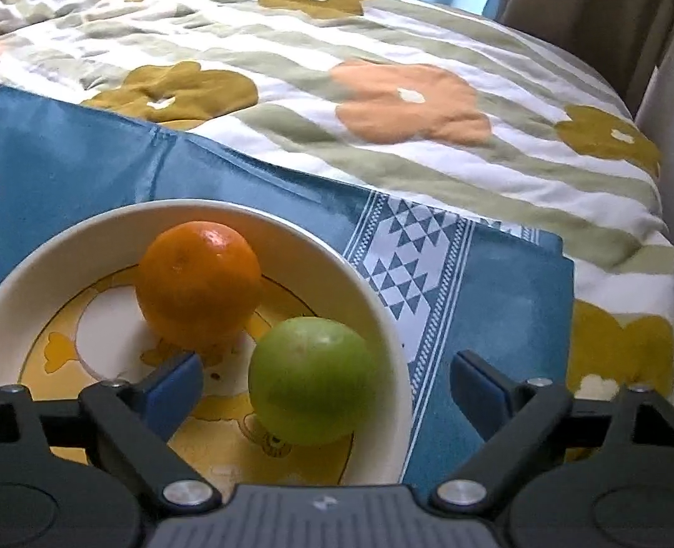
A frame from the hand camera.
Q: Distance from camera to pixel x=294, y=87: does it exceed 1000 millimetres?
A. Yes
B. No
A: B.
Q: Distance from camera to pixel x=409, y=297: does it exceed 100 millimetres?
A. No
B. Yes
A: B.
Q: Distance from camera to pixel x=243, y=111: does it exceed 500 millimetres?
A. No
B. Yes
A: B.
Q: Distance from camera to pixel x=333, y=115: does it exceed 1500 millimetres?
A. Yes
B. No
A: B.
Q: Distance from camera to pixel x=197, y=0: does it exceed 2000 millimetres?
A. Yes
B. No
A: B.
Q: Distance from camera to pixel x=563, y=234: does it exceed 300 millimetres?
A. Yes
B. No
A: A.
